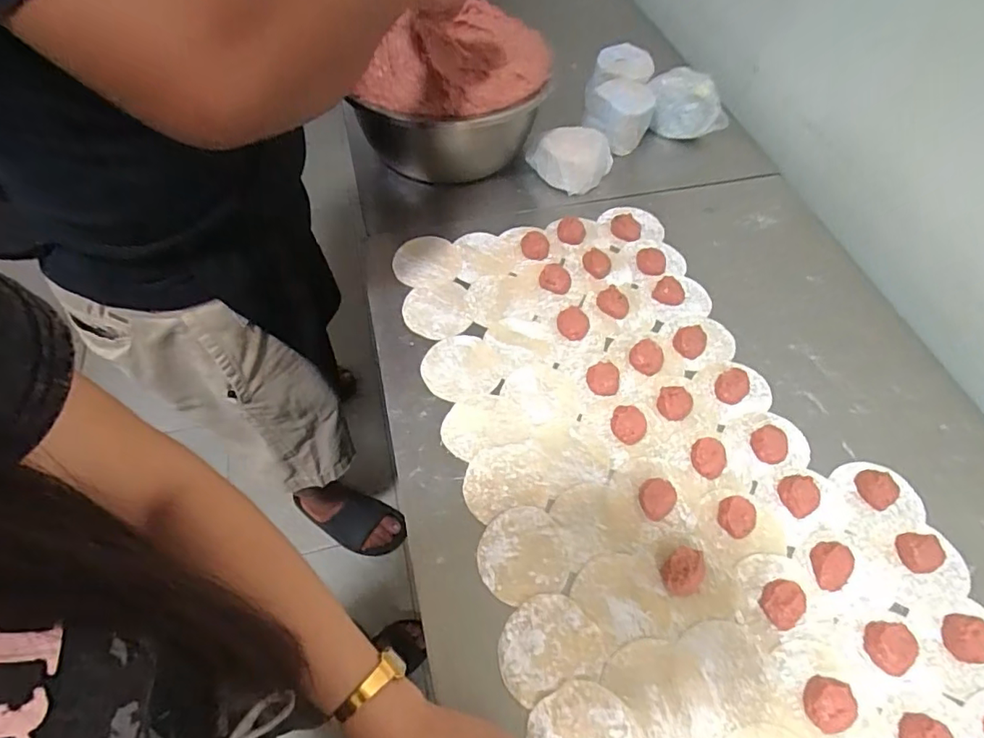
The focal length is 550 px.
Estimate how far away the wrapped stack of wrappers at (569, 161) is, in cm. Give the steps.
Endpoints: (525, 160), (612, 160)
Physical size ≈ 12.0 cm
Size in pixels = 612 - 525 = 87 px
Distance from the camera = focal length × physical size / size in pixels = 550 × 12.0 / 87 = 75.9 cm
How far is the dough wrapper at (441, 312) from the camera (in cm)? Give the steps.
Endpoints: (401, 313), (469, 313)
Physical size ≈ 7.8 cm
Size in pixels = 469 - 401 = 68 px
Distance from the camera = focal length × physical size / size in pixels = 550 × 7.8 / 68 = 63.1 cm
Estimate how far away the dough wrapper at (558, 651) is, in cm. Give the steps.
Endpoints: (501, 678), (600, 630)
Physical size ≈ 8.9 cm
Size in pixels = √((600 - 501)² + (678 - 630)²) = 110 px
Distance from the camera = focal length × physical size / size in pixels = 550 × 8.9 / 110 = 44.5 cm
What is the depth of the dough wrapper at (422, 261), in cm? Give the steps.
Endpoints: (391, 263), (462, 262)
Physical size ≈ 8.6 cm
Size in pixels = √((462 - 391)² + (263 - 262)²) = 71 px
Distance from the camera = focal length × physical size / size in pixels = 550 × 8.6 / 71 = 66.6 cm
